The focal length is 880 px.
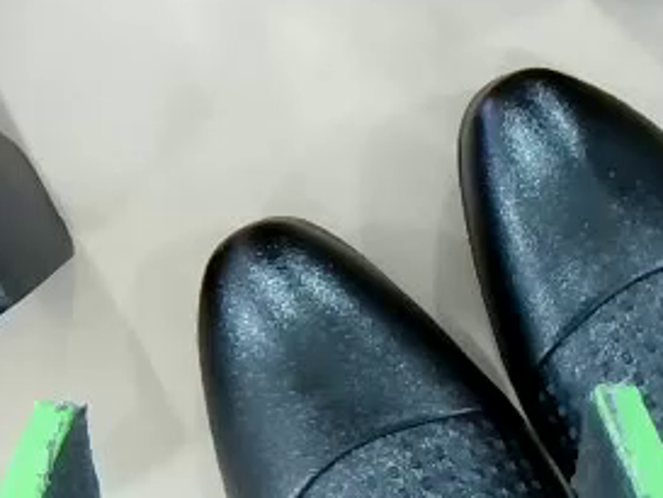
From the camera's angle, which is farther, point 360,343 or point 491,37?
point 491,37

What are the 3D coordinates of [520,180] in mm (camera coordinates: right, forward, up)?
(46, 209, 16)

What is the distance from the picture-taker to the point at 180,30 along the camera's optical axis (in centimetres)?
26.3

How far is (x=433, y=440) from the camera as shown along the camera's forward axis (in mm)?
204

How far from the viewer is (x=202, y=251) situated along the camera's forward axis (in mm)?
259

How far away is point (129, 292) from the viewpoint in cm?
26.1

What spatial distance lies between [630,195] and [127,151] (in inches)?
5.82

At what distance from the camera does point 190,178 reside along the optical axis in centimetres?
26.0

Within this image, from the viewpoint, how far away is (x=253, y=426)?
220 millimetres

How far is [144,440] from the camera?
25.8 cm

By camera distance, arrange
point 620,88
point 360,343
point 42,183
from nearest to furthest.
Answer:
1. point 360,343
2. point 620,88
3. point 42,183

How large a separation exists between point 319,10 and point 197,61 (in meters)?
0.040

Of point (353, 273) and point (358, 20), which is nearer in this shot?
point (353, 273)

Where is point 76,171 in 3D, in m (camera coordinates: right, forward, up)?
(-0.079, 0.265, 0.023)

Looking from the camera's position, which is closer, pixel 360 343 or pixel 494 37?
pixel 360 343

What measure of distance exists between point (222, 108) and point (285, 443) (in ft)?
0.338

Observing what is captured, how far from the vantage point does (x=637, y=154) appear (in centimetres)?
21.0

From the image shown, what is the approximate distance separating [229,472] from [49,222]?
0.092 meters

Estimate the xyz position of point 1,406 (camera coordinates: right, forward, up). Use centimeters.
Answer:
(-10.4, 26.4, -5.1)

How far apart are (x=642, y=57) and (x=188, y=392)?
168 millimetres

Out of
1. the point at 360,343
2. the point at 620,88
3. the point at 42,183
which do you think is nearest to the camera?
the point at 360,343

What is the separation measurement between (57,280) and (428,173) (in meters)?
0.118

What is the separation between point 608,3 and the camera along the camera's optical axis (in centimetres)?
24.8
